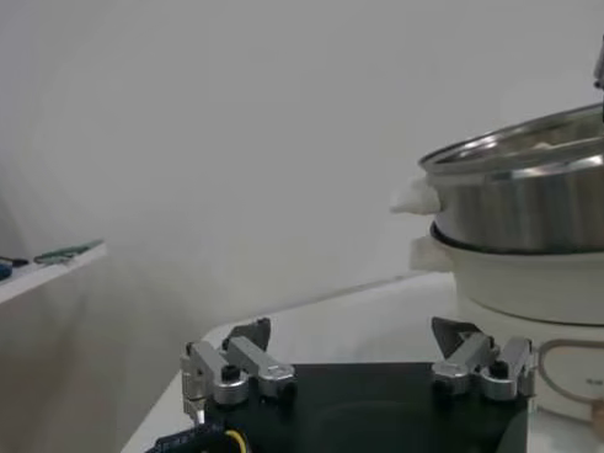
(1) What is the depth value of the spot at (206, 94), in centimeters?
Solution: Approx. 70.4 centimeters
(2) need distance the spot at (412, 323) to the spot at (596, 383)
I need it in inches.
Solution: Approx. 11.0 inches
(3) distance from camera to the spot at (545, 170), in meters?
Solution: Approx. 0.256 meters
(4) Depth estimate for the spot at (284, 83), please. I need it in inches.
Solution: Approx. 26.8 inches
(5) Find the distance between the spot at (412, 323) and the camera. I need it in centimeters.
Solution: Approx. 54.4 centimeters
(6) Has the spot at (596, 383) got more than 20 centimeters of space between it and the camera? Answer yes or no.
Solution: Yes
